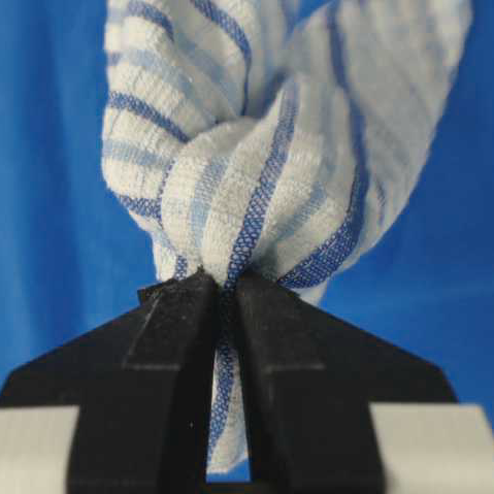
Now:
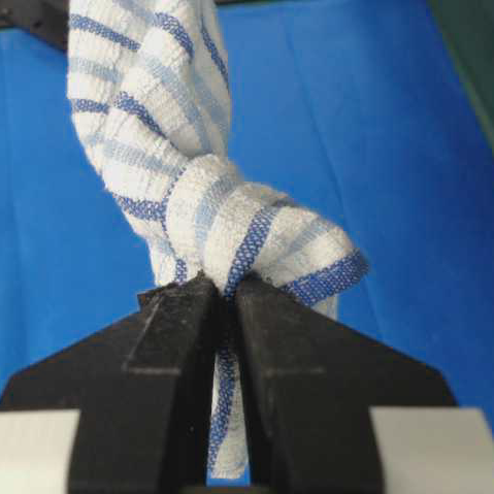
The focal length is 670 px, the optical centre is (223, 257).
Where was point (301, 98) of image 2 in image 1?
out of view
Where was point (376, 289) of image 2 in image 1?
out of view
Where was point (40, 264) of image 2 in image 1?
out of view
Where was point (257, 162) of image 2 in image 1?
out of view
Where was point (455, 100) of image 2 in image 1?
out of view
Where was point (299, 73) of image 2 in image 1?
out of view
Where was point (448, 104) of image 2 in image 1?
out of view
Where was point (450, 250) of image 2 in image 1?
out of view
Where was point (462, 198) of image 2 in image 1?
out of view
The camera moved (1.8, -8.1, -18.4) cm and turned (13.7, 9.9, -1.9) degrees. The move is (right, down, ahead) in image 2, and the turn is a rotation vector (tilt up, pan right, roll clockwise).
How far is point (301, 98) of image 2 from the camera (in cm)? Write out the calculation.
Match in image 1: out of view, so can't triangulate
Estimated depth: about 52.2 cm
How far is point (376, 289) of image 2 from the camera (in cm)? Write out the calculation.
Match in image 1: out of view, so can't triangulate
Estimated depth: about 46.7 cm
